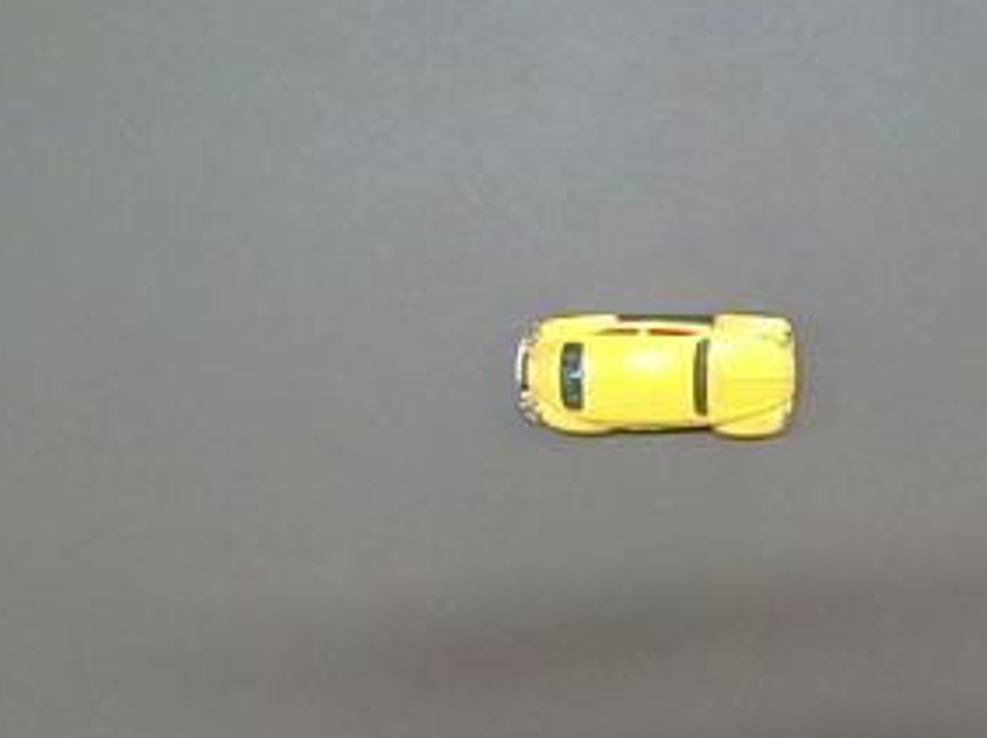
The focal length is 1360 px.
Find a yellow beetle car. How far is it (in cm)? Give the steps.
Position in the image: (652, 379)
Opposite edges: (516, 377), (796, 377)
Apparent size = 796 − 516 = 280 px
Real size ≈ 10.9 cm
Depth = focal length × real size ÷ apparent size = 1360 × 10.9 ÷ 280 = 52.9 cm
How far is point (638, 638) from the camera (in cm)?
56.4
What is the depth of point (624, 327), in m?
0.52
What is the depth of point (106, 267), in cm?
53.6
